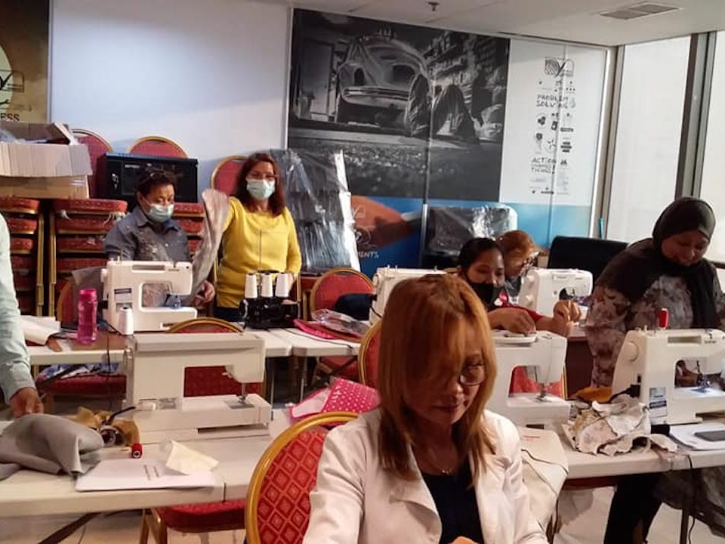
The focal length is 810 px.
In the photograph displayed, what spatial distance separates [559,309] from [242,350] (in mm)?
991

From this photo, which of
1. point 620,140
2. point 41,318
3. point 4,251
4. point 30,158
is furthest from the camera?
point 620,140

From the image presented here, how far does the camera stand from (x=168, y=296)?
125 inches

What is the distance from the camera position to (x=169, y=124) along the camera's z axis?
5712 mm

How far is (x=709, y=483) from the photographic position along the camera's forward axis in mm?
2505

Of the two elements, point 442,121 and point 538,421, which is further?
point 442,121

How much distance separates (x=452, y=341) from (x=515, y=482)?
0.38 meters

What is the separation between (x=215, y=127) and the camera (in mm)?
5851

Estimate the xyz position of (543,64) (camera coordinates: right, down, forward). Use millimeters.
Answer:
(1540, -1765, 6874)

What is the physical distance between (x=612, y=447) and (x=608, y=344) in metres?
0.51

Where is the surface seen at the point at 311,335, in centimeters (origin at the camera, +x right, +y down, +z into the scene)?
(-22, 27, 341)

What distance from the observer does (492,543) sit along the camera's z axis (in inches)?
56.6

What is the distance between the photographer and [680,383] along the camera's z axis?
2604 mm

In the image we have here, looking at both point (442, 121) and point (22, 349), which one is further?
point (442, 121)

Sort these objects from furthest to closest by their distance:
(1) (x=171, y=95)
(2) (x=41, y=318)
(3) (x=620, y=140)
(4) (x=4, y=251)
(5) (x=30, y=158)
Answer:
(3) (x=620, y=140), (1) (x=171, y=95), (5) (x=30, y=158), (2) (x=41, y=318), (4) (x=4, y=251)

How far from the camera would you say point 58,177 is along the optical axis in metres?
4.65

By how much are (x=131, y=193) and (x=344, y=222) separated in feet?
5.18

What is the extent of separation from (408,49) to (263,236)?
296 cm

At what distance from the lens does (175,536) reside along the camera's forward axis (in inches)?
126

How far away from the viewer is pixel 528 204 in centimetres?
703

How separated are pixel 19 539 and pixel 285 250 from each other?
1783mm

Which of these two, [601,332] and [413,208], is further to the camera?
[413,208]

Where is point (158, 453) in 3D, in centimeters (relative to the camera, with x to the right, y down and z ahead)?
(-50, 44, 196)
